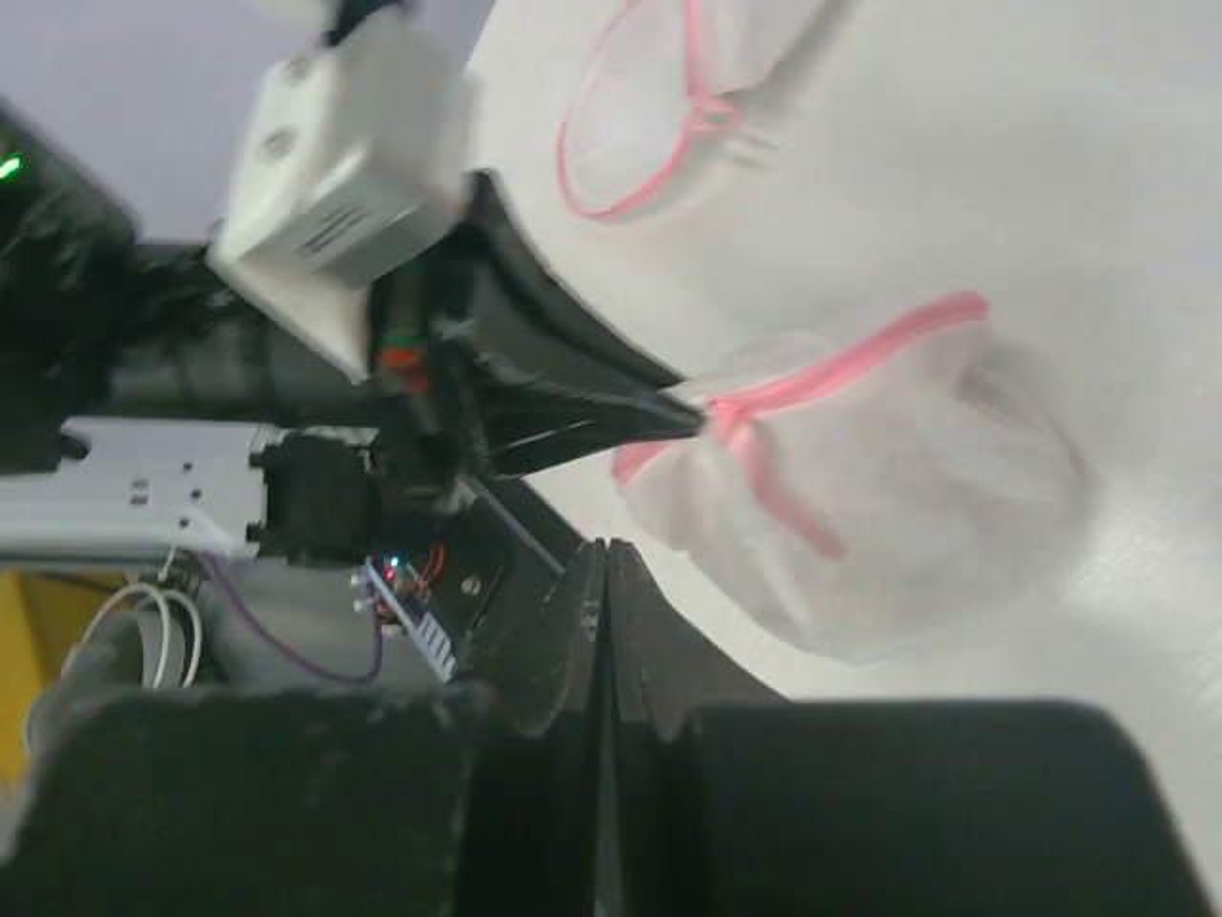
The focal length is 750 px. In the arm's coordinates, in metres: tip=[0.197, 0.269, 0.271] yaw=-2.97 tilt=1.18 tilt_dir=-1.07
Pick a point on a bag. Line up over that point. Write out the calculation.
Bag: pixel (871, 491)
Spot straight below the gripper: (886, 581)
Offset right in the image: about 0.007 m (measured parallel to the ground, though from here the point appears left of the landing spot)
Offset up in the image: about 0.030 m
Image right, in the arm's axes = (cos(yaw), sin(yaw)) = (cos(-2.97), sin(-2.97)) = (-0.985, -0.171)
Image up, in the arm's axes = (-sin(yaw), cos(yaw)) = (0.171, -0.985)
Move = offset right * image right + offset up * image up = 0.007 * (-0.985, -0.171) + 0.030 * (0.171, -0.985) = (-0.002, -0.031) m
Target = tip + move = (0.197, 0.269) + (-0.002, -0.031) = (0.195, 0.238) m
Distance to move = sqrt((-0.002)^2 + (-0.031)^2) = 0.031 m
Already lined up (within 0.02 m)? 0.031 >= 0.02, so no
